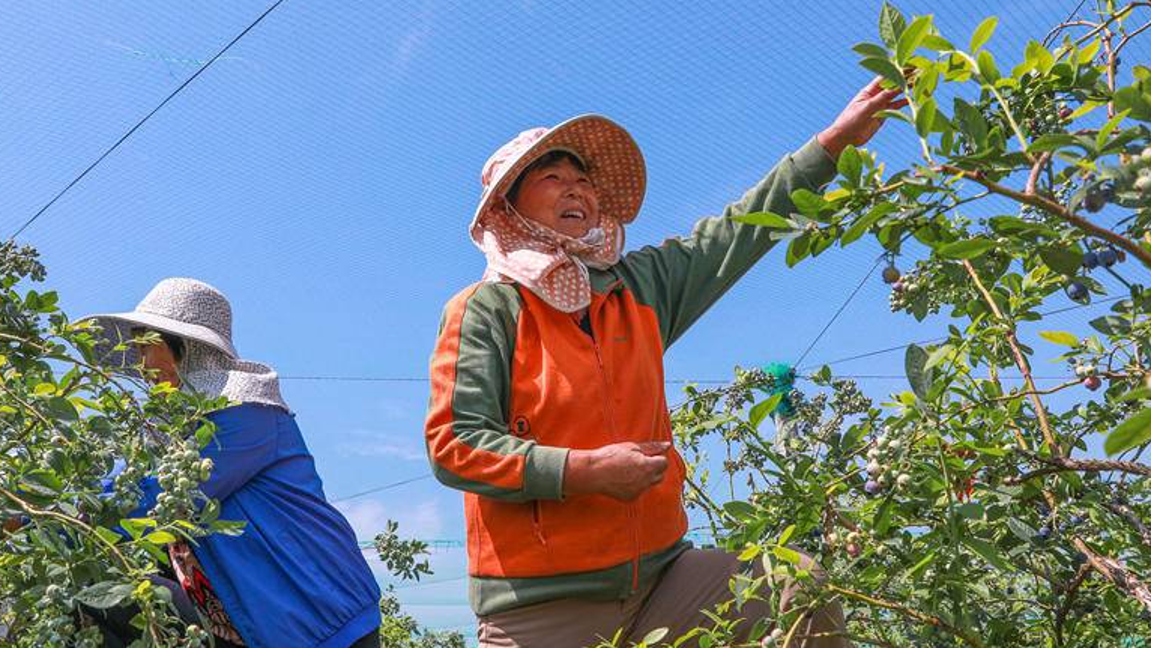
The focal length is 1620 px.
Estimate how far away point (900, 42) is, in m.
1.752
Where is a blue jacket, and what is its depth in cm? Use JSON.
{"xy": [280, 549], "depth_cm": 285.1}
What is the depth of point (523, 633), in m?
2.419
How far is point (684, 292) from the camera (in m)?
2.724
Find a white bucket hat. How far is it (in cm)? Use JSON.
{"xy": [197, 339], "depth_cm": 301.9}
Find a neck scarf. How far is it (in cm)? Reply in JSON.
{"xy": [547, 256], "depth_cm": 258.3}
